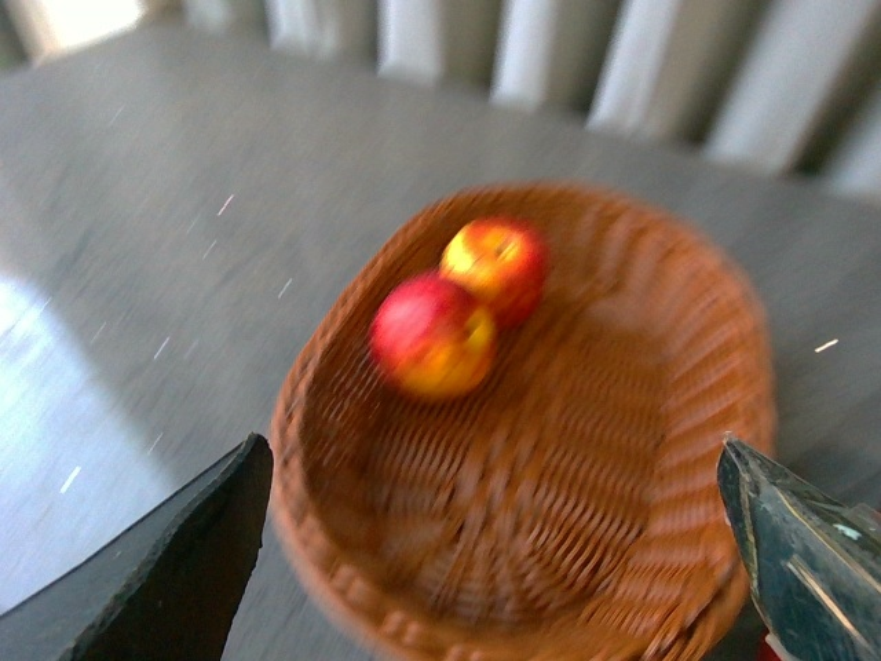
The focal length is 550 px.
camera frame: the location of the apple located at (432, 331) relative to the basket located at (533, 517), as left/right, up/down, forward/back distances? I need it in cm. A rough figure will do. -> 5 to the left, then 10 up, then 0 back
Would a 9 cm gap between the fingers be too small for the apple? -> No
